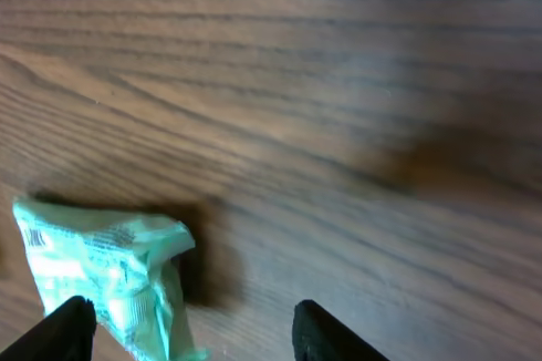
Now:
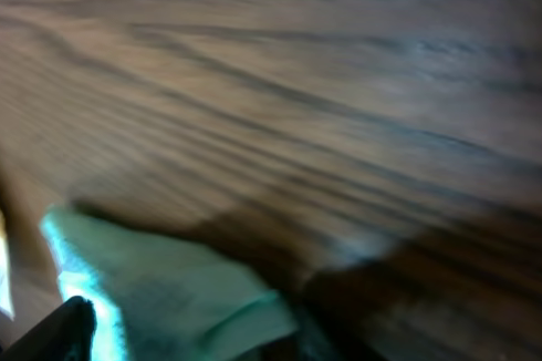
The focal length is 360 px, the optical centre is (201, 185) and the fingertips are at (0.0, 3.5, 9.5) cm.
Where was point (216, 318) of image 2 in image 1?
[148, 247]
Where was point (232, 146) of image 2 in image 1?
[158, 145]
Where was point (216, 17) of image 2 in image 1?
[147, 67]
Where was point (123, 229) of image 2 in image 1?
[79, 210]
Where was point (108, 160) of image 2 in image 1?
[66, 158]
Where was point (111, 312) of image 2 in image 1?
[74, 263]
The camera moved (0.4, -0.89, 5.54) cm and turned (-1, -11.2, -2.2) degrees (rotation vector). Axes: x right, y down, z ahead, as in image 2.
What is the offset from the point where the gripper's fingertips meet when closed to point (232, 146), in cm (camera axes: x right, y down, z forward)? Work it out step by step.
In image 1: (158, 145)
Lens distortion: small
Corrected for the turn = (158, 145) rotated by (1, 11.2, 2.2) degrees = (230, 139)
Shift in y = 139 - 146 = -7 px, too small to triangulate
Depth by eye ~ 9.6 cm
Right of the camera = (x - centre x) * depth / focal length = (232 - 201) * 9.6 / 360 = 0.8 cm
Down from the camera = (y - centre y) * depth / focal length = (146 - 185) * 9.6 / 360 = -1.0 cm
From the fingertips = (right, down, depth) - fingertips = (0.8, -1.0, 9.6) - (0.0, 3.5, 9.5) = (0.8, -4.5, 0.1) cm
Between the fingers? no
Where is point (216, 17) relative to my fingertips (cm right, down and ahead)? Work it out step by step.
In image 1: (147, 67)
Lens distortion: small
Corrected for the turn = (147, 67) rotated by (1, 11.2, 2.2) degrees = (222, 60)
Shift in y = 60 - 17 = 43 px
Pixels from centre = 60 - 185 = -125 px
Depth = (focal length * move down - pixels from centre * move ahead) / shift = (360 * (-0.89) - (-125) * 5.54) / 43 = (-320.4 - (-692.5)) / 43 = 372.1 / 43 = 8.7 cm
Right of the camera = (x - centre x) * depth / focal length = (216 - 201) * 8.7 / 360 = 0.4 cm
Down from the camera = (y - centre y) * depth / focal length = (17 - 185) * 8.7 / 360 = -4.1 cm
From the fingertips = (right, down, depth) - fingertips = (0.4, -4.1, 8.7) - (0.0, 3.5, 9.5) = (0.4, -7.6, -0.8) cm
Between the fingers? no
